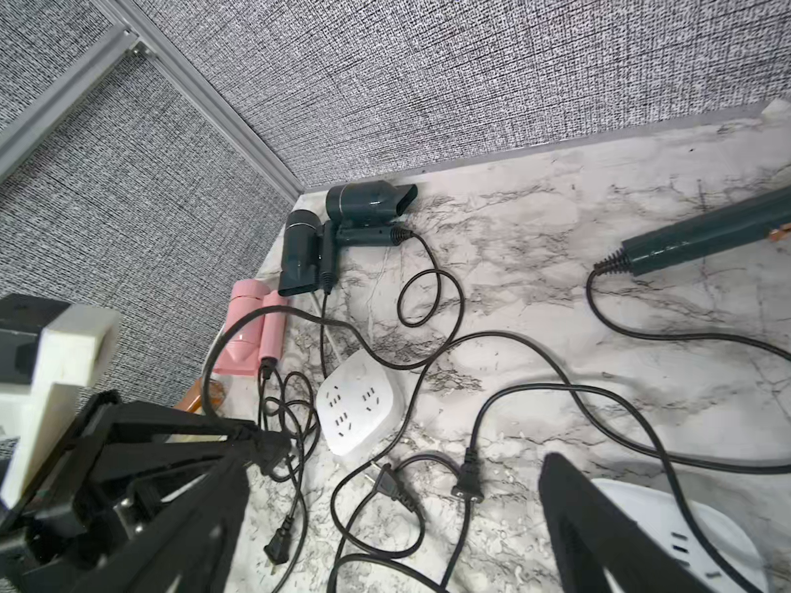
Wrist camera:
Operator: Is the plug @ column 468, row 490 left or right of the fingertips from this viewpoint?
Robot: right
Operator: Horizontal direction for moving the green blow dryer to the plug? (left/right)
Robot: left
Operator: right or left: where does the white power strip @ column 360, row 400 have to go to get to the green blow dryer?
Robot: right
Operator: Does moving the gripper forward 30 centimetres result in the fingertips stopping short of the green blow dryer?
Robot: No
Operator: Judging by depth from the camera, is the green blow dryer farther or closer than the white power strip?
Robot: closer
